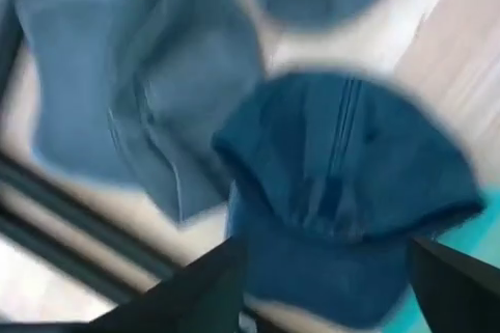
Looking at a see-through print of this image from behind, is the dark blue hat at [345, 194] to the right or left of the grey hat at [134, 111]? left
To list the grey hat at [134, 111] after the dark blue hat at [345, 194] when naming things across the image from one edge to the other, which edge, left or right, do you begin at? right
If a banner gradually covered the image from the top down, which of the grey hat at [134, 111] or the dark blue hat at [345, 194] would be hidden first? the grey hat
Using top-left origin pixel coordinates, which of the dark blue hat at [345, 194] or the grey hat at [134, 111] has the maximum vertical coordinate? the dark blue hat
